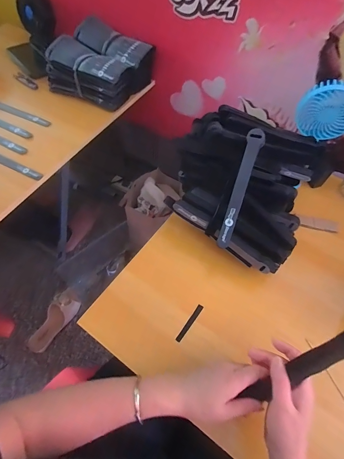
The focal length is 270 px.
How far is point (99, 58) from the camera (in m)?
0.67
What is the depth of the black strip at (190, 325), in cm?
46.2
